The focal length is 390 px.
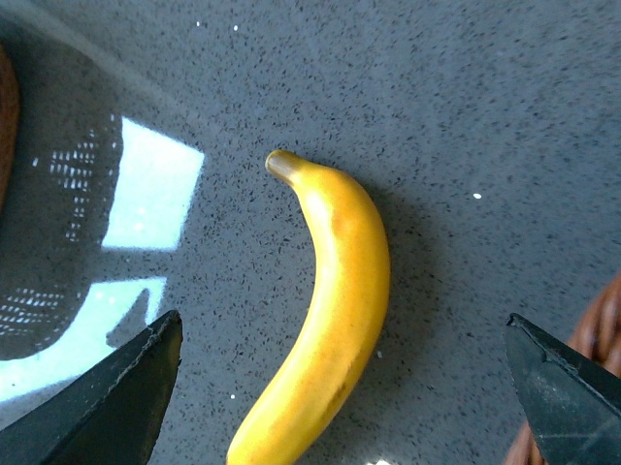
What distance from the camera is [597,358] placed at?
5.51 inches

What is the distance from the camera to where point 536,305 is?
0.660 ft

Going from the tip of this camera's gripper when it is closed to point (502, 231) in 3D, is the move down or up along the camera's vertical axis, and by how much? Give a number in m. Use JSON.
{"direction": "up", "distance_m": 0.026}

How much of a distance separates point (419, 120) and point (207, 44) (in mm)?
157

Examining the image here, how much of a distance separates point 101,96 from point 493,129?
0.898ft

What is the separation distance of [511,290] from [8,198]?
0.370m

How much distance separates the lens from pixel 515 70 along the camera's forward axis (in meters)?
0.214

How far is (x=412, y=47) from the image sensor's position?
0.759 ft

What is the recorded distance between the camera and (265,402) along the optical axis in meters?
0.201

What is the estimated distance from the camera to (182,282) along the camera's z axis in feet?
0.853

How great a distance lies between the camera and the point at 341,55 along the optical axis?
244mm

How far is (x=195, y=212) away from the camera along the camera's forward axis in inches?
10.27

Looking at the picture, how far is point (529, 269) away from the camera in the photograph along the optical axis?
0.203 m

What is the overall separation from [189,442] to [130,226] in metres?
0.153

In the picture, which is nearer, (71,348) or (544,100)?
(544,100)

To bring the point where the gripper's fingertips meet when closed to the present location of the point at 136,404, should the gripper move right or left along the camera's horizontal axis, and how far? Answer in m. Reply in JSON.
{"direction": "left", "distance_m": 0.043}

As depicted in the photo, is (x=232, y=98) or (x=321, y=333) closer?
(x=321, y=333)

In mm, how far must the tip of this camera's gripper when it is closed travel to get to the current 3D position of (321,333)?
97

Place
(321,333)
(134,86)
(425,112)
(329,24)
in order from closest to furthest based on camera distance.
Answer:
(321,333) → (425,112) → (329,24) → (134,86)

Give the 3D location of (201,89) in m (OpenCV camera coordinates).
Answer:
(-0.076, -0.102, 0.266)

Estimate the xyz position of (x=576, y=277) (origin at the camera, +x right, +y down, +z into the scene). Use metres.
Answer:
(0.137, 0.021, 0.197)

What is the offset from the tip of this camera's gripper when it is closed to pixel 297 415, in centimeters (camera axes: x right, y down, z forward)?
(-1.5, 6.6, 9.1)

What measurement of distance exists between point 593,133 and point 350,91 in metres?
0.134

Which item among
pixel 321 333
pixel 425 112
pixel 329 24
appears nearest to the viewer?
pixel 321 333

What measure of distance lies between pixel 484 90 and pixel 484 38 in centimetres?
3.1

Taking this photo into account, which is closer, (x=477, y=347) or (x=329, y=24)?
(x=477, y=347)

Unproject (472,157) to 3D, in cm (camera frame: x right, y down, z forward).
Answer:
(9.1, -4.5, 21.7)
